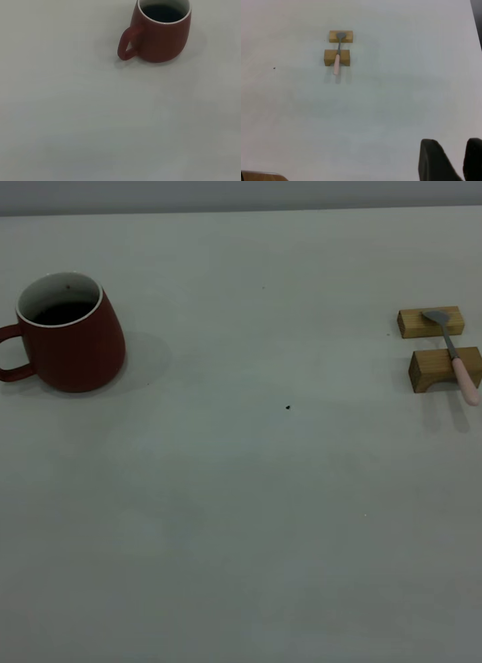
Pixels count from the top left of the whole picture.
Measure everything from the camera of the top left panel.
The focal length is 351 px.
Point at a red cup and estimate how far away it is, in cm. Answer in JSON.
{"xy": [161, 30], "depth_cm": 50.8}
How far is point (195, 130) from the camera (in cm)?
53.0
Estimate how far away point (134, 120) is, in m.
0.536
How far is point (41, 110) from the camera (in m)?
0.541
